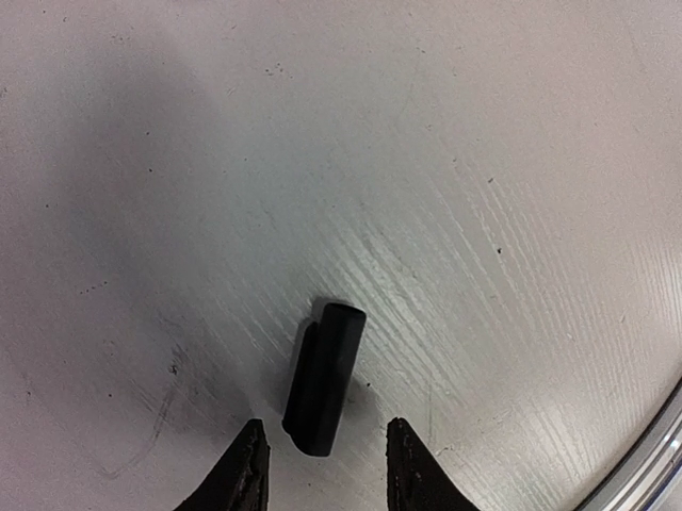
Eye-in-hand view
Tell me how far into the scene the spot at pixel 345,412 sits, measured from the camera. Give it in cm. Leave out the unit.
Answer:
9.9
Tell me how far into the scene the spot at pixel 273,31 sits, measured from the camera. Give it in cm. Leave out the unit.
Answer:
8.7
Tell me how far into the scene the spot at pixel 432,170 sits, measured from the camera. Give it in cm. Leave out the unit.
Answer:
9.9
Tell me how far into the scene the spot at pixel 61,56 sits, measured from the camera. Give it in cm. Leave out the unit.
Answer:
7.6
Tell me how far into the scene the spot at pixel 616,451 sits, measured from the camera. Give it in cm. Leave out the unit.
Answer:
13.2
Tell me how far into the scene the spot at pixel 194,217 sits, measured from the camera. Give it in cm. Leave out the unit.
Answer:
8.8
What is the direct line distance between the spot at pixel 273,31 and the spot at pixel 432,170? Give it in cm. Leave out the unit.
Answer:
6.0
